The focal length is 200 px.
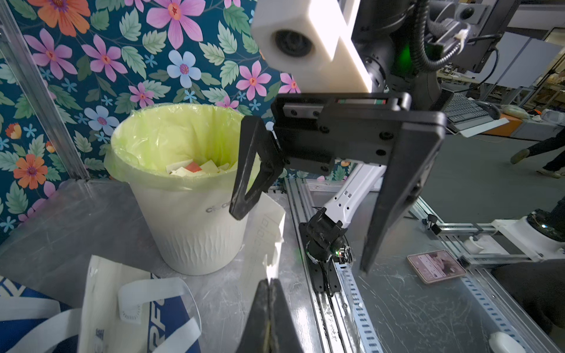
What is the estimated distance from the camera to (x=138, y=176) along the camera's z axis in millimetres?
278

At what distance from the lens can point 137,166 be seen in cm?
27.9

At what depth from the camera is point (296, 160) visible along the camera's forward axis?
18.1 cm

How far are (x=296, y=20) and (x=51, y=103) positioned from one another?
2.561 ft

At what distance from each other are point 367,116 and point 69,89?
767 mm

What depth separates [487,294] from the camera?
559 millimetres

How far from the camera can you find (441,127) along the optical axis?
9.9cm

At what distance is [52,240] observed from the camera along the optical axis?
491 millimetres

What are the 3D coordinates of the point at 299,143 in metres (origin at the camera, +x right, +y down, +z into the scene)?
(0.023, -0.028, 0.173)

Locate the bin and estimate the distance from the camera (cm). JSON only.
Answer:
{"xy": [183, 219], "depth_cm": 33.7}

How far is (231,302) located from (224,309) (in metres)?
0.017

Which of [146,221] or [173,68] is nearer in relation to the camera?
[146,221]

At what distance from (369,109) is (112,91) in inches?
27.26

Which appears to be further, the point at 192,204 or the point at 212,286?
the point at 212,286

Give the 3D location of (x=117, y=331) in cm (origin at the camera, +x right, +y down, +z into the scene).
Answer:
(-17.0, 15.8, 21.5)

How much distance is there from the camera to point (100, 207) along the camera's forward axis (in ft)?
1.916

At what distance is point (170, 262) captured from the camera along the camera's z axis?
45.2cm

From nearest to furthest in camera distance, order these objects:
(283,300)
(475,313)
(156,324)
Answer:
(283,300) → (156,324) → (475,313)
